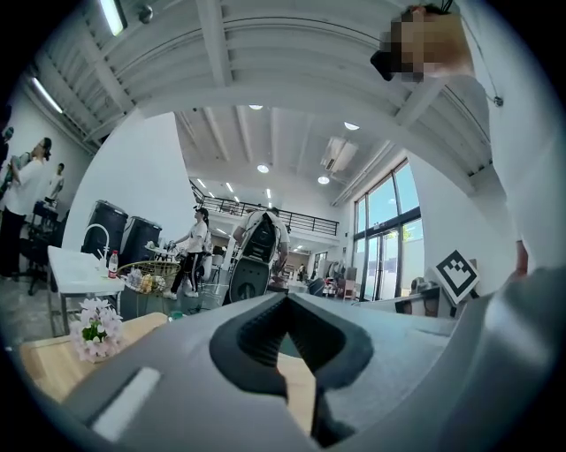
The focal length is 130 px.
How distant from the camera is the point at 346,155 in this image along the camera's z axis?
448.3 cm

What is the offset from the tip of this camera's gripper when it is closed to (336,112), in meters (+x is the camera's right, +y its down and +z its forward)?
(0.488, -1.159, 0.886)

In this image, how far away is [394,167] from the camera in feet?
11.41

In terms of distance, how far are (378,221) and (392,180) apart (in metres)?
1.49

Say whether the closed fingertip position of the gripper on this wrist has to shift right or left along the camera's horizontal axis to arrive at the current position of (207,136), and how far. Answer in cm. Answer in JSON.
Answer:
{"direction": "left", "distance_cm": 383.2}

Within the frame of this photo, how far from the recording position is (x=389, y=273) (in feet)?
10.59

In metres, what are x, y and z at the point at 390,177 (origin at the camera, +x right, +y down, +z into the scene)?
(3.676, -1.733, 3.772)

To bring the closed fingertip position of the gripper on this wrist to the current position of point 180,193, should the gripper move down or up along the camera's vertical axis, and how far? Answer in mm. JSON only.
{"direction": "up", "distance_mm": 1050}

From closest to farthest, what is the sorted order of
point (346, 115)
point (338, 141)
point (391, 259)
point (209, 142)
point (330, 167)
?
1. point (346, 115)
2. point (391, 259)
3. point (338, 141)
4. point (330, 167)
5. point (209, 142)

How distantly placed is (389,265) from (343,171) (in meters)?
4.30

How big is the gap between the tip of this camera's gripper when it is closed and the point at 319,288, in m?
1.68

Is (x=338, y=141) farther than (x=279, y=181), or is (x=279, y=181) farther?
(x=279, y=181)

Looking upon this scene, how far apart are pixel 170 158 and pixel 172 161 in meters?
0.13

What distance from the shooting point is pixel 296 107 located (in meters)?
1.03

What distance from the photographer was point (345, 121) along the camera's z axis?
105.2cm

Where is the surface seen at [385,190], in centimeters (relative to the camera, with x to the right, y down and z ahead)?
(358.8, -133.8, 402.4)

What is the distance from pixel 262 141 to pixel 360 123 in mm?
5785

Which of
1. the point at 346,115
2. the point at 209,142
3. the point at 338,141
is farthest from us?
the point at 209,142

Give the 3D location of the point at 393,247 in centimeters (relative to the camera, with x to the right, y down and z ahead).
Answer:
(323.5, 60.2, 332.5)

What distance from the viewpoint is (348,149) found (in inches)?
165.96

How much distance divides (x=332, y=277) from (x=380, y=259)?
7.115 ft

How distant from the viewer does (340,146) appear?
4.11 meters

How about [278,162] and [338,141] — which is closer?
[338,141]

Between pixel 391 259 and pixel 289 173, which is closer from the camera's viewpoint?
pixel 391 259

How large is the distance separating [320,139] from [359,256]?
494.3cm

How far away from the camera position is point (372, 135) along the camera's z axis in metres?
3.61

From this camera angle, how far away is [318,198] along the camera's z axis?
6874 mm
